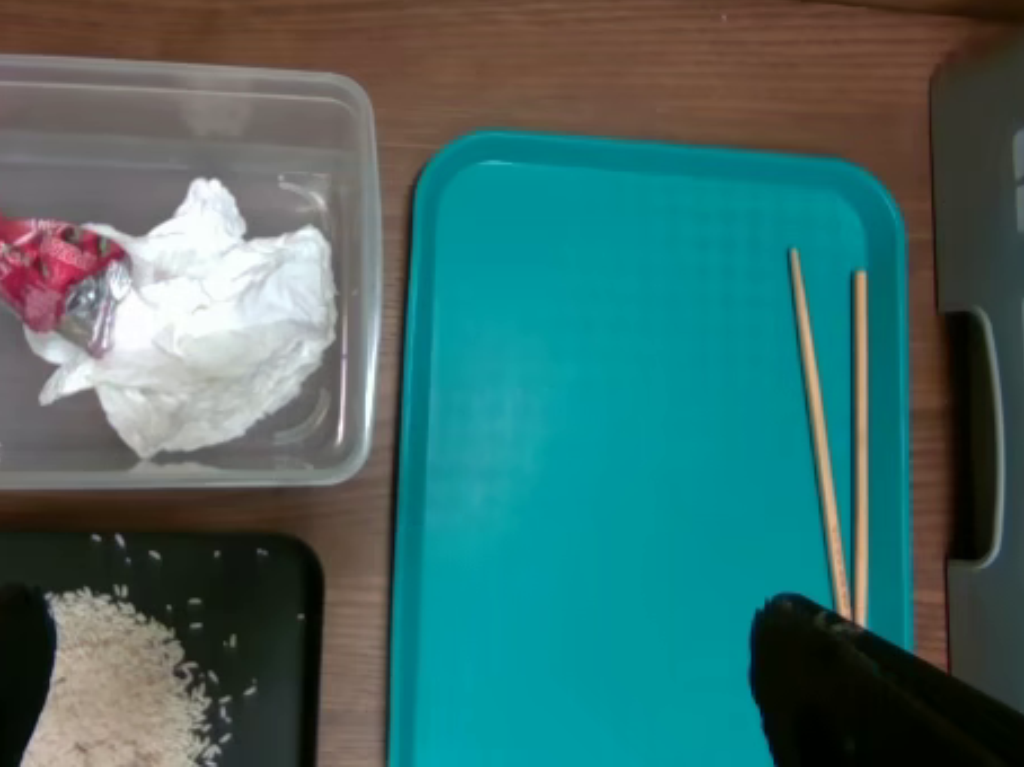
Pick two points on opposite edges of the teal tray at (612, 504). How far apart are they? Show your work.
Real size: about 30.3 cm
Edges: (402, 450), (905, 450)
Size in the image = 905 - 402 = 503 px
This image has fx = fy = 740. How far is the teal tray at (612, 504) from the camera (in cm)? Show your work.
Distance from the camera = focal length * real size / size in the image = 740 * 30.3 / 503 = 44.6 cm
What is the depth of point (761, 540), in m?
0.434
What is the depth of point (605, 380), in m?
0.434
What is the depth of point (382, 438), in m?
0.420
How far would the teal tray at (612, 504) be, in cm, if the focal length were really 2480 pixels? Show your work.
Distance from the camera = focal length * real size / size in the image = 2480 * 30.3 / 503 = 149.4 cm
